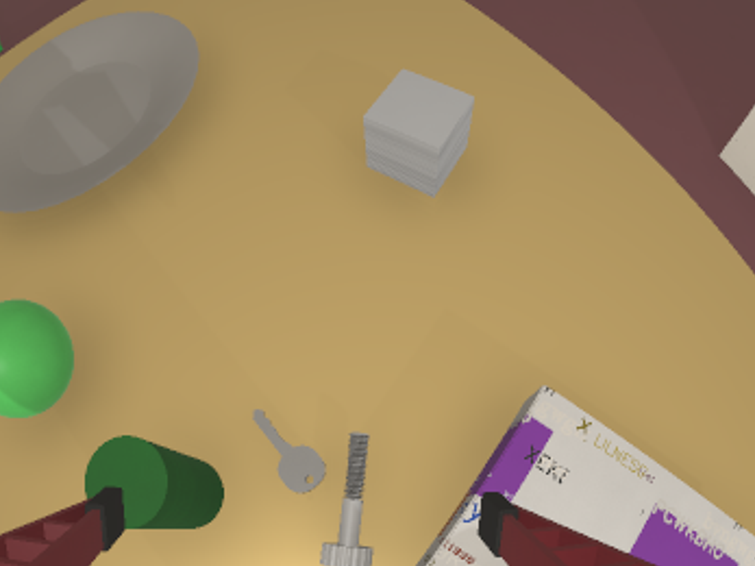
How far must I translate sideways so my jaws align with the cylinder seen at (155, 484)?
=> For the cylinder seen at (155, 484): 5.6cm to the left.
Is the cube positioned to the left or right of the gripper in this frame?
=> Right, that's it.
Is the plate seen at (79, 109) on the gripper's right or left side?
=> Left!
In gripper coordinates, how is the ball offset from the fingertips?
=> The ball is 14.3cm to the left, 3.1cm up and 11.5cm forward.
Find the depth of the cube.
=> Around 26.0cm.
